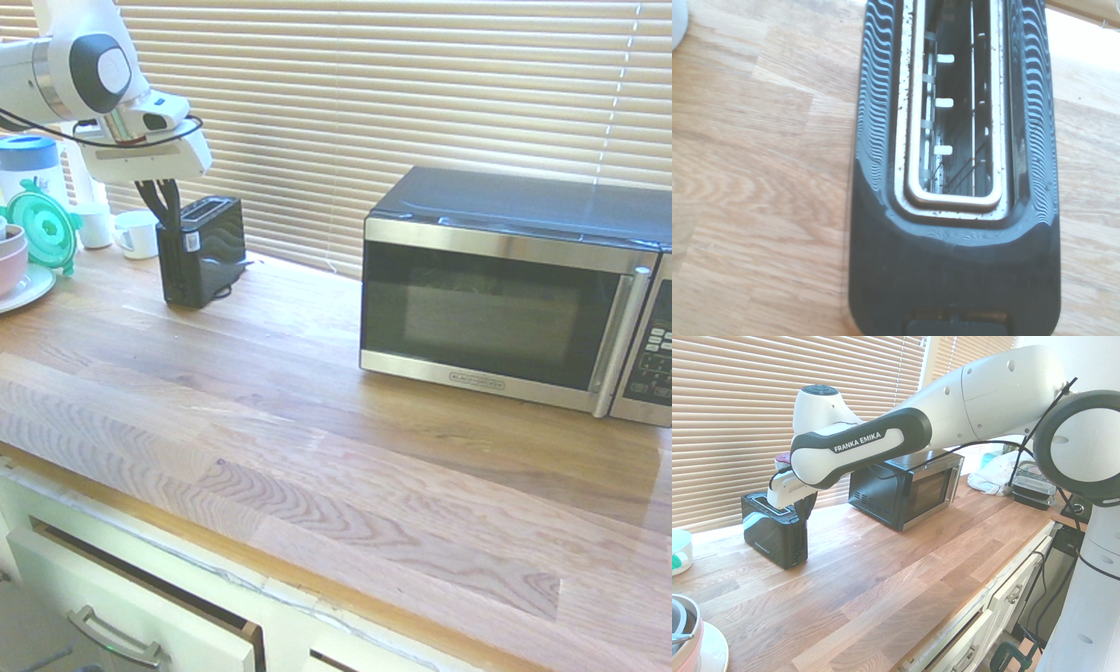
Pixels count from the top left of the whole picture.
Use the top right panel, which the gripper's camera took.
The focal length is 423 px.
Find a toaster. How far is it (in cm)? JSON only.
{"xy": [951, 265], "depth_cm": 15.2}
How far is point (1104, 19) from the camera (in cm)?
39.6
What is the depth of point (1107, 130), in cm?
36.2
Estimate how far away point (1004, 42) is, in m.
0.19
